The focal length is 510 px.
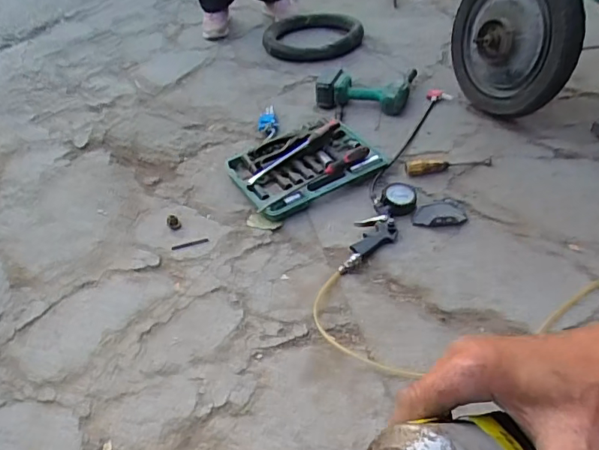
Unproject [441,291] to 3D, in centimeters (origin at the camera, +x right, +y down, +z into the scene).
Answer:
(25.5, 11.8, 92.1)

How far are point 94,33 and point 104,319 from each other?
4.719 feet

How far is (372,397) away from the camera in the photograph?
0.77 m

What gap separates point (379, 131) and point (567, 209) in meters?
0.48

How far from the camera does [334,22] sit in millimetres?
1837

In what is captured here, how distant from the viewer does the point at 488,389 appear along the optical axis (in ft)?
0.90

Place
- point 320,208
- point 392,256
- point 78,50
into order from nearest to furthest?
point 392,256 < point 320,208 < point 78,50

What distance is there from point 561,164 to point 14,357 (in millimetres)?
1169

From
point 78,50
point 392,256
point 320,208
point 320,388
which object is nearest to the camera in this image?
point 320,388

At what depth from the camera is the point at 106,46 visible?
1.88 metres

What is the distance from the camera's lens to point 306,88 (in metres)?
1.53

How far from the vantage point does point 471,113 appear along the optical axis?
134.3 cm

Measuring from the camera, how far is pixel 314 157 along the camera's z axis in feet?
3.95

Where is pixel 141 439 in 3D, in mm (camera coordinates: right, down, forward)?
(-236, 320, 760)

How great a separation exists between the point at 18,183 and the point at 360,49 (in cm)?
108.1

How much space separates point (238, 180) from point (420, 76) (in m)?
0.68

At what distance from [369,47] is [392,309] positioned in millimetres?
1064

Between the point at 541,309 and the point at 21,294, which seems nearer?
the point at 541,309

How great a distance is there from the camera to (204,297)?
96.5cm

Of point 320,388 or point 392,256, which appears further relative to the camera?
point 392,256

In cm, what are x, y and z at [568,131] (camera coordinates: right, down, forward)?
(63.0, -21.9, 121.3)

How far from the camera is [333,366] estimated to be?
0.82m

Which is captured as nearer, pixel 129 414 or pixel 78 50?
pixel 129 414
